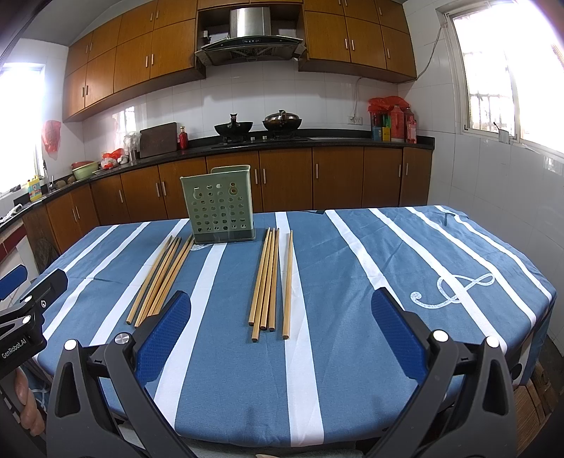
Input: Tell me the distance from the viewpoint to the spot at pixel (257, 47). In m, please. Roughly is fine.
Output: 1.3m.
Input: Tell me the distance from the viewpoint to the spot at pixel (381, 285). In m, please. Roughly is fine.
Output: 0.3m.
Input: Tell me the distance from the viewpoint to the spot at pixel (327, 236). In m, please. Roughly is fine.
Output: 0.4m.
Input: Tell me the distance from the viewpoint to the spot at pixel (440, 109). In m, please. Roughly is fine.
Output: 1.3m.
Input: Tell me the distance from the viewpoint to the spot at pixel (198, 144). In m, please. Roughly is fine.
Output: 1.8m.
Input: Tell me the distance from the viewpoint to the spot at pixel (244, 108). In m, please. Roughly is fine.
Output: 1.8m.
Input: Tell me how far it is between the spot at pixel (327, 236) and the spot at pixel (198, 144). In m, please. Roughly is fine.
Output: 1.8m.
